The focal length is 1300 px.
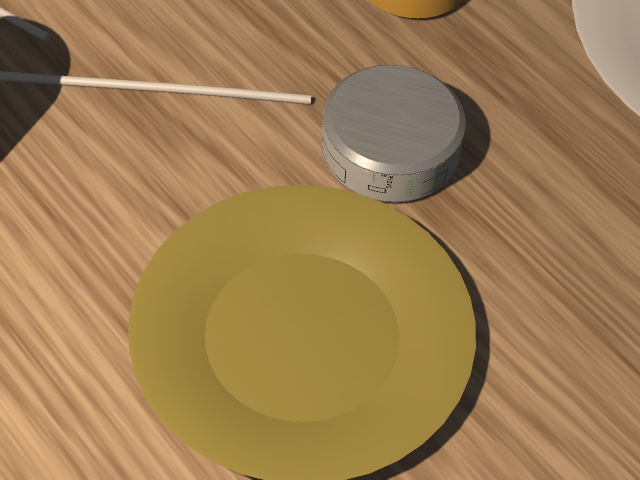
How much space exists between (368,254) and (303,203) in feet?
0.16

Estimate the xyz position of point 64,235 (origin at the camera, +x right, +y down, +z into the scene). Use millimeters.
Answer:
(-148, -3, 755)

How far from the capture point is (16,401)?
2.272 feet

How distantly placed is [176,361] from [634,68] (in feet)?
1.16

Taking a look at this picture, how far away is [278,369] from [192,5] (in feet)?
0.93

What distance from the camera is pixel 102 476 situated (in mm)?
670

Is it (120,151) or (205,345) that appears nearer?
(205,345)

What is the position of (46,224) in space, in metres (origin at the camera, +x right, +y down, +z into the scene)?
(-0.160, -0.009, 0.759)

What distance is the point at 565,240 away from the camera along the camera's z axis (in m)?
0.77

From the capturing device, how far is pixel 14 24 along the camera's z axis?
2.774 feet

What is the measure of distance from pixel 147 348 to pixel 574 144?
0.976 feet

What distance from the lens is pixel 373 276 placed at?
2.428 feet

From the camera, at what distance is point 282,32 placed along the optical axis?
2.798 feet

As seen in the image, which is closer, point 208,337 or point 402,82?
point 208,337

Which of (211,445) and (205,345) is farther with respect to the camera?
(205,345)

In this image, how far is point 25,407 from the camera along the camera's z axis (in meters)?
0.69

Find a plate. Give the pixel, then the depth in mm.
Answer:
(302,334), 718 mm

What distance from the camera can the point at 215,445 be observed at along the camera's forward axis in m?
0.67
